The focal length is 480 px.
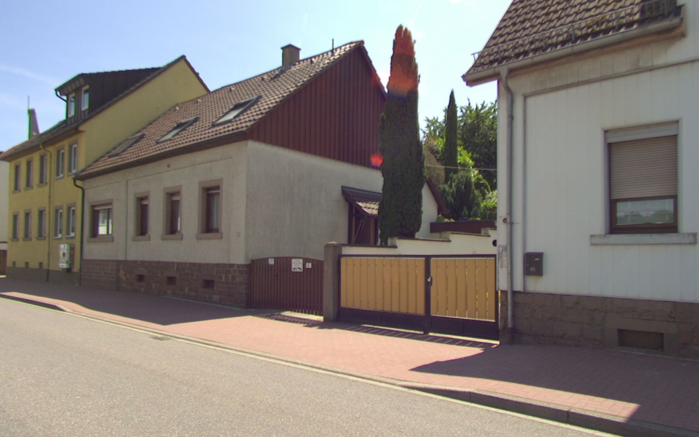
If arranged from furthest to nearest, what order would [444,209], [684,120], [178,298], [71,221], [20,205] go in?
1. [20,205]
2. [71,221]
3. [444,209]
4. [178,298]
5. [684,120]

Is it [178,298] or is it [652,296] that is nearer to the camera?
[652,296]

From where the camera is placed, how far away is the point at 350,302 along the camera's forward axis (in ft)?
34.6

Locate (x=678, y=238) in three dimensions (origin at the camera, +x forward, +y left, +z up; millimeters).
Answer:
(6616, -4531, -269)

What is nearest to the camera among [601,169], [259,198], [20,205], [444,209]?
[601,169]

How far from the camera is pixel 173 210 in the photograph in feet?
53.1

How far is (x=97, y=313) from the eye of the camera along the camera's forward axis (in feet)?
41.4

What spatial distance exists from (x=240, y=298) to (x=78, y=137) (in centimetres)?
1367

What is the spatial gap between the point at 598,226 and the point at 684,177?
1258 millimetres

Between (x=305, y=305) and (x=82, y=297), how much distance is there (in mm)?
9457

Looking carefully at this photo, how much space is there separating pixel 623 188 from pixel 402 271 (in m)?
4.19

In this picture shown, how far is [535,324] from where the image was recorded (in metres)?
7.81

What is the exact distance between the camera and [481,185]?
31.8 m

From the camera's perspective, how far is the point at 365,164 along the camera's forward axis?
16980 millimetres

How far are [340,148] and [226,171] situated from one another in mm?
4037

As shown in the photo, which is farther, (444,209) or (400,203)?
(444,209)

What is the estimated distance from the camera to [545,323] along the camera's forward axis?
7660 millimetres

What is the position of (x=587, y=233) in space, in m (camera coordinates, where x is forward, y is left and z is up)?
(7.40, -3.65, -0.23)

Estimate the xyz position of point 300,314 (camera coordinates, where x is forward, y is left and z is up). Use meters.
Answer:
(11.58, 1.18, -2.27)

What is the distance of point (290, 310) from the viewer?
1180cm

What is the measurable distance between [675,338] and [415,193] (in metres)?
7.44

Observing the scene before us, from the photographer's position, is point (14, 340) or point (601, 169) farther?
point (14, 340)

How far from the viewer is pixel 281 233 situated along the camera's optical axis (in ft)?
45.8
